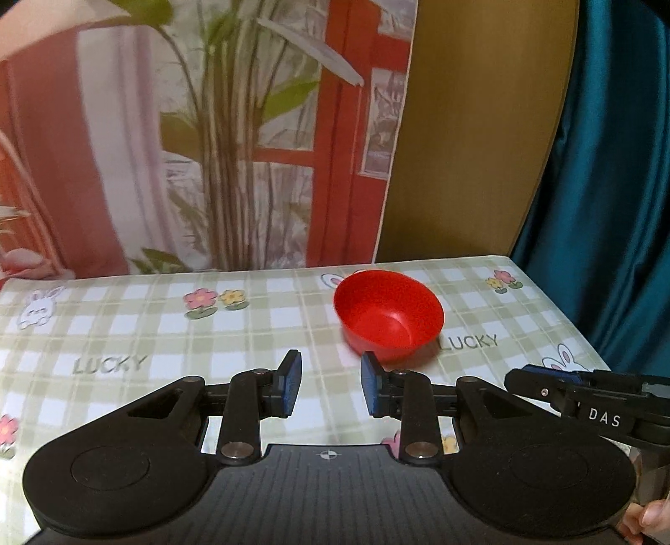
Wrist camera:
1. How far away does the spot at 500,356 sit from the point where this was shot?
A) 55.3 centimetres
B) 33.6 centimetres
B
2. Compared with the spot at 446,88, is the spot at 392,57 closer to the camera?
A) No
B) Yes
B
3. What's the 3D distance the spot at 261,93 to the spot at 500,356?
A) 41.6 centimetres
B) 22.4 centimetres
C) 12.1 centimetres
D) 6.5 centimetres
A
4. Quick one: depth of the spot at 261,93?
A) 59.5 centimetres
B) 29.9 centimetres
B
5. Range to the spot at 386,216?
A) 84.3 centimetres
B) 46.3 centimetres
C) 153.5 centimetres
B
6. Would you say the spot at 502,125 sits under 20 centimetres away from the camera?
A) No
B) Yes
A
7. Find the depth of the spot at 354,117.
A) 34.6 centimetres
B) 19.9 centimetres
C) 60.0 centimetres
A
